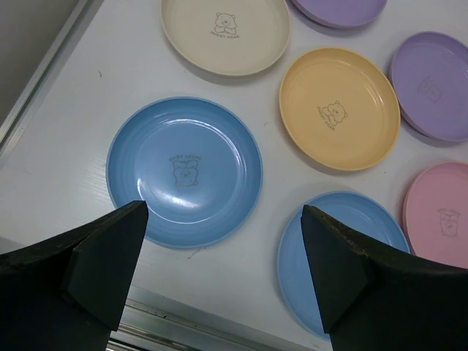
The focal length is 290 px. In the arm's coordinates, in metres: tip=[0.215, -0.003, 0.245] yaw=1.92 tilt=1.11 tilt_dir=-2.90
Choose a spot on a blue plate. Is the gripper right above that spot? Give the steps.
Blue plate: at (184, 156)
Where the gripper would land: (193, 229)
Offset right in the picture ≈ -0.015 m
Offset up in the picture ≈ 0.096 m
Picture right, in the arm's axes = (cos(yaw), sin(yaw)) = (cos(1.92), sin(1.92)) = (-0.342, 0.940)
Picture up, in the arm's axes = (-sin(yaw), cos(yaw)) = (-0.940, -0.342)
Move = offset right × picture right + offset up × picture up = -0.015 × (-0.342, 0.940) + 0.096 × (-0.940, -0.342) = (-0.085, -0.047) m
Goal = tip + move = (0.215, -0.003) + (-0.085, -0.047) = (0.130, -0.050) m
Length of the move = √((-0.085)² + (-0.047)²) = 0.097 m
Lined up (within 0.02 m)? 0.097 ≥ 0.02, so no
